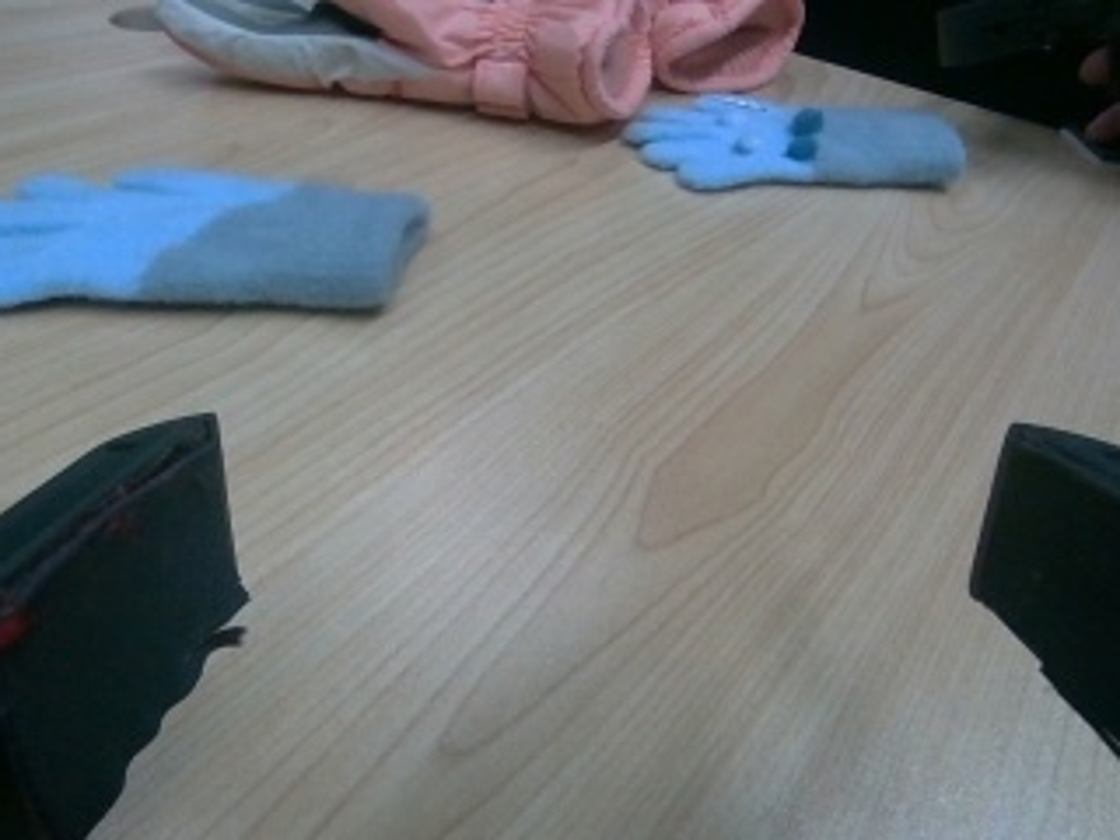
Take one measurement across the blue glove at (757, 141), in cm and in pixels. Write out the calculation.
Physical span ≈ 13.6 cm
Endpoints: (628, 141), (960, 141)
Span in the image = 960 - 628 = 332 px
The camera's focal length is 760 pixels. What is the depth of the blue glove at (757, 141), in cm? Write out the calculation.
Depth = focal length * physical span / span in the image = 760 * 13.6 / 332 = 31.1 cm
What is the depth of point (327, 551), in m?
0.152
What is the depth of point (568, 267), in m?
0.242
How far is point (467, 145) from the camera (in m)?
0.307
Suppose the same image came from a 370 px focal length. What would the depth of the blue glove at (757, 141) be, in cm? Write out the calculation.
Depth = focal length * physical span / span in the image = 370 * 13.6 / 332 = 15.2 cm
